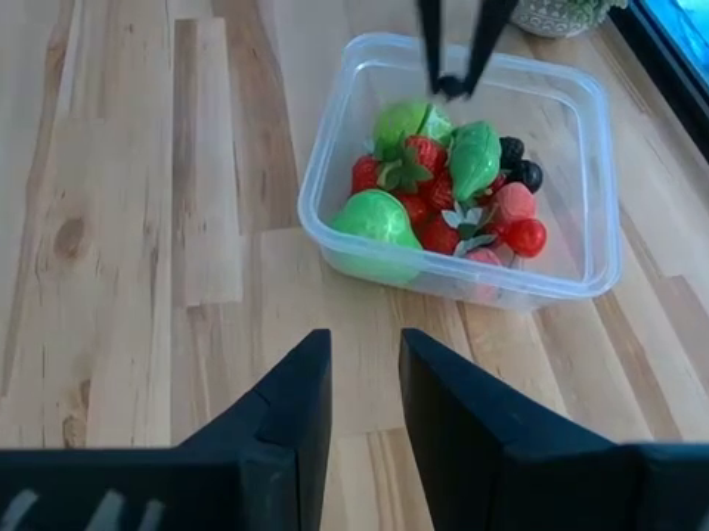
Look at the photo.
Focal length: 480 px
**For this image, determine the depth of the strawberry seen at (417, 208). In m, please. Number only.**
0.304

**Teleop here, how wide is the red berry seen at (526, 233) so I can set the jaws? In m, please. Number only.**
0.025

**Looking at this photo, what's the depth of the red berry seen at (526, 233)? In m, please. Number only.**
0.306

